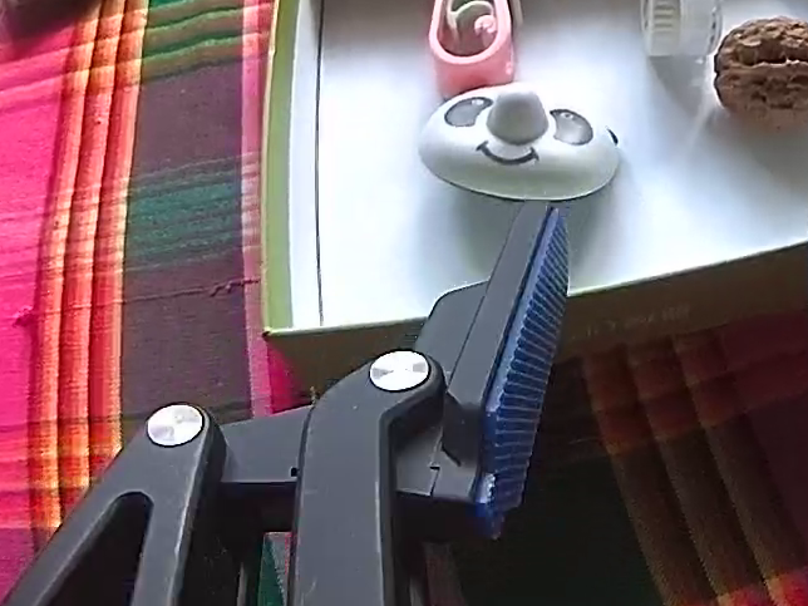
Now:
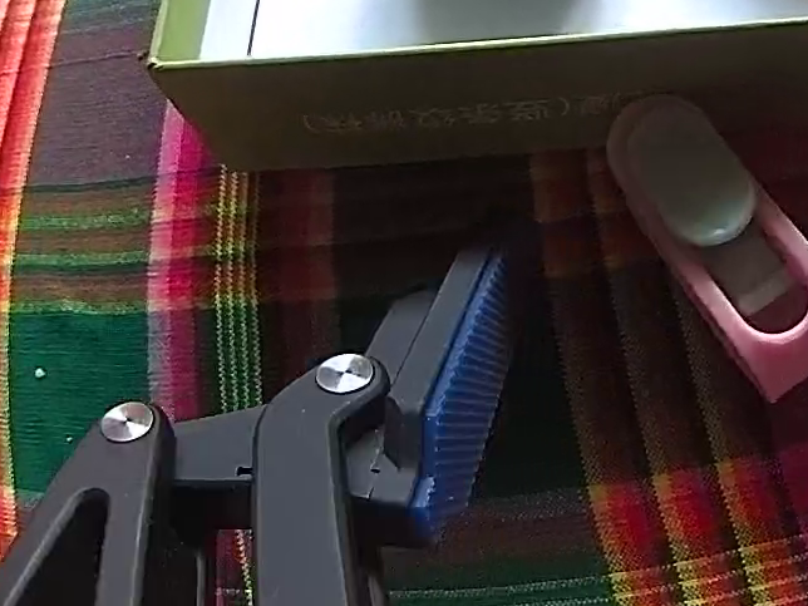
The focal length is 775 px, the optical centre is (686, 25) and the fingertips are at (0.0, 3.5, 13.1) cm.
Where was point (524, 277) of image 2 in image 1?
[593, 458]
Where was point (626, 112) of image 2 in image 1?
[662, 326]
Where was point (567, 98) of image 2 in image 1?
[612, 320]
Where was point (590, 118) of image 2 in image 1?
[630, 330]
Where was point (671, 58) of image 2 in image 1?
[697, 285]
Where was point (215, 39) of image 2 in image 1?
[298, 291]
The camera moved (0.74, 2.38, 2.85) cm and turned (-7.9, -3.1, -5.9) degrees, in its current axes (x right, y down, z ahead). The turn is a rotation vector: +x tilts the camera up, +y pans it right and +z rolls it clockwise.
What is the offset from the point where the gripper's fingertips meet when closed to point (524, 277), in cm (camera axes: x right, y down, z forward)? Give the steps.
Same point in image 1: (593, 458)
Lens distortion: too large to triangulate
Depth by eye: about 12.0 cm
Right of the camera: about -2.6 cm
Down from the camera: about 4.1 cm
Offset = (right, down, depth) - fingertips = (-2.6, 4.1, 12.0) - (0.0, 3.5, 13.1) = (-2.6, 0.6, -1.1) cm
Would closing now pinch that exact spot? maybe
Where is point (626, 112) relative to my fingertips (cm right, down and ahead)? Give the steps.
Same point in image 1: (662, 326)
Lens distortion: too large to triangulate
Depth by eye: about 12.0 cm
Right of the camera = (x - centre x) * depth / focal length = (626 - 686) * 12.0 / 775 = -0.9 cm
Down from the camera = (y - centre y) * depth / focal length = (112 - 25) * 12.0 / 775 = 1.3 cm
Offset = (right, down, depth) - fingertips = (-0.9, 1.3, 12.0) - (0.0, 3.5, 13.1) = (-0.9, -2.2, -1.1) cm
Would closing now pinch that exact spot? no
